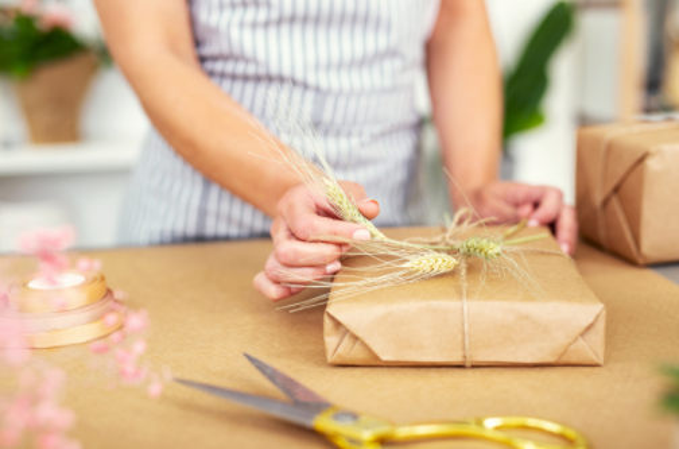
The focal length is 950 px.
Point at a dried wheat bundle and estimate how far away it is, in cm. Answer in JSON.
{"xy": [380, 246], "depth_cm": 74.9}
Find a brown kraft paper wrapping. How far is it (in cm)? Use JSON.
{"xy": [488, 318], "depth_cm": 66.0}
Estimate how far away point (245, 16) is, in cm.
101.4
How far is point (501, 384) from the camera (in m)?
0.649
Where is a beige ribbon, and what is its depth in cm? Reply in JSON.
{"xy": [72, 335], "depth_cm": 73.4}
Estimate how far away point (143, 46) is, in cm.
92.6
